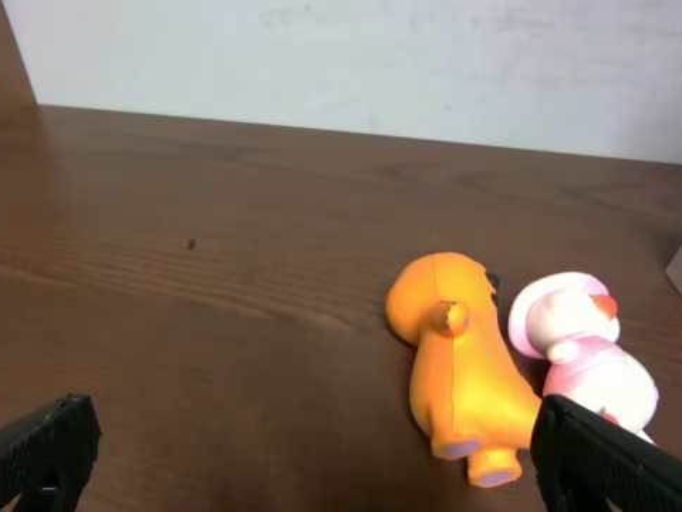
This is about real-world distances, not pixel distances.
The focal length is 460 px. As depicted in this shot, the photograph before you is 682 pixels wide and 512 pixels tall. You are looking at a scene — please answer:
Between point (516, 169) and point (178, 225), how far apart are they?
38.2 centimetres

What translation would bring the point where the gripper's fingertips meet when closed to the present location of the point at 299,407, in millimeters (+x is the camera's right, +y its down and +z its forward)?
(-18, 57, 180)

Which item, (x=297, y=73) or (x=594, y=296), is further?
(x=297, y=73)

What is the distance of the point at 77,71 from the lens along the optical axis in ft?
2.016

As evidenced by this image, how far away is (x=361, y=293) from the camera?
1.179 ft

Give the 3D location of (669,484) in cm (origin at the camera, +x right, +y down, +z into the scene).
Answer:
(4.4, 3.0, 6.4)

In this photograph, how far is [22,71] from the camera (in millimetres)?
619

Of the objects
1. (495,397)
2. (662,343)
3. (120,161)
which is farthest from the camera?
(120,161)

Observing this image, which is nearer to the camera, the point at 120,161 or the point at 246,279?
the point at 246,279

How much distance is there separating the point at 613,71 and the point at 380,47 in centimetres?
25.7

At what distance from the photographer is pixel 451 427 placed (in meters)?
0.226

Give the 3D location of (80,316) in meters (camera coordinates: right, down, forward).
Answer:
(-0.189, 0.044, 0.320)

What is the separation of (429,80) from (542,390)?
0.393 meters

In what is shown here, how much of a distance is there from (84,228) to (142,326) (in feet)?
0.499

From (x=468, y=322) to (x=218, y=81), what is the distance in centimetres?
49.0

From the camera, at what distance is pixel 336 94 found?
23.00 inches

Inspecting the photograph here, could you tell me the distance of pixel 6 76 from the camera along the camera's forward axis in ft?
1.949

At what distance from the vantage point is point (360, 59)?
1.820 feet

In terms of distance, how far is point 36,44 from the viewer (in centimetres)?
59.9

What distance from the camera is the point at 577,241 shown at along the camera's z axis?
435 mm

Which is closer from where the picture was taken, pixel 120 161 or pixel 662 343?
pixel 662 343

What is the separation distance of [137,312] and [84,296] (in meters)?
0.047

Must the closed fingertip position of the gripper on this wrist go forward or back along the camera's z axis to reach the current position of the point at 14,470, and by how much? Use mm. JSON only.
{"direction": "back", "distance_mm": 25}

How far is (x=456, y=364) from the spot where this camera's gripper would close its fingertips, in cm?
16.2

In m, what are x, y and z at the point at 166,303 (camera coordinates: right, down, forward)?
(-0.131, 0.036, 0.337)

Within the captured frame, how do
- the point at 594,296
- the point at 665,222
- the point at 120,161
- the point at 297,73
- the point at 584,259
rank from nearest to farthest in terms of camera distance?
the point at 594,296 → the point at 584,259 → the point at 665,222 → the point at 120,161 → the point at 297,73

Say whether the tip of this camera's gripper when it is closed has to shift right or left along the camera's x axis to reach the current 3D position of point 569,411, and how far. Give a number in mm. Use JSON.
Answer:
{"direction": "right", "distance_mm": 49}
